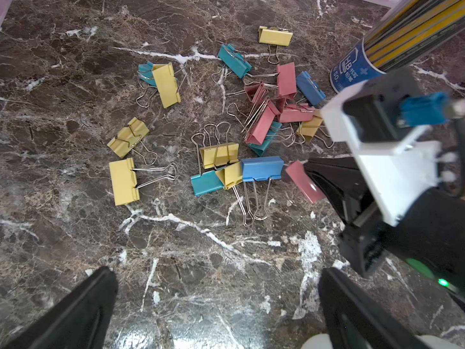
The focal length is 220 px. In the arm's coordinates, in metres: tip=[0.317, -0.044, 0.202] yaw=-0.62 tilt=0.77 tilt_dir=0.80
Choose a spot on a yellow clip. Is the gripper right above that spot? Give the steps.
Yellow clip: at (163, 75)
Spot straight below the gripper: (195, 242)
Gap right in the image ≈ -0.048 m
Gap up in the image ≈ 0.191 m
Image right, in the arm's axes = (cos(yaw), sin(yaw)) = (cos(-0.62), sin(-0.62)) = (0.814, -0.581)
Image up, in the arm's axes = (-sin(yaw), cos(yaw)) = (0.581, 0.814)
Move = gap right × image right + gap up × image up = -0.048 × (0.814, -0.581) + 0.191 × (0.581, 0.814) = (0.072, 0.183) m
New position = tip + move = (0.317, -0.044) + (0.072, 0.183) = (0.389, 0.139) m
Distance to move = √(0.072² + 0.183²) = 0.197 m
Lined up (within 0.02 m)? 0.197 ≥ 0.02, so no
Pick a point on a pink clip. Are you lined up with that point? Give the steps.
Pink clip: at (287, 86)
Spot straight below the gripper: (195, 242)
Gap right in the image ≈ 0.133 m
Gap up in the image ≈ 0.209 m
Image right, in the arm's axes = (cos(yaw), sin(yaw)) = (cos(-0.62), sin(-0.62)) = (0.814, -0.581)
Image up, in the arm's axes = (-sin(yaw), cos(yaw)) = (0.581, 0.814)
Move = gap right × image right + gap up × image up = 0.133 × (0.814, -0.581) + 0.209 × (0.581, 0.814) = (0.230, 0.093) m
New position = tip + move = (0.317, -0.044) + (0.230, 0.093) = (0.547, 0.049) m
Distance to move = √(0.230² + 0.093²) = 0.248 m
Lined up (within 0.02 m)? 0.248 ≥ 0.02, so no
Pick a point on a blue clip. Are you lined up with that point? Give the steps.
Blue clip: at (229, 55)
Spot straight below the gripper: (195, 242)
Gap right in the image ≈ 0.044 m
Gap up in the image ≈ 0.251 m
Image right, in the arm's axes = (cos(yaw), sin(yaw)) = (cos(-0.62), sin(-0.62)) = (0.814, -0.581)
Image up, in the arm's axes = (-sin(yaw), cos(yaw)) = (0.581, 0.814)
Move = gap right × image right + gap up × image up = 0.044 × (0.814, -0.581) + 0.251 × (0.581, 0.814) = (0.182, 0.179) m
New position = tip + move = (0.317, -0.044) + (0.182, 0.179) = (0.499, 0.135) m
Distance to move = √(0.182² + 0.179²) = 0.255 m
Lined up (within 0.02 m)? 0.255 ≥ 0.02, so no
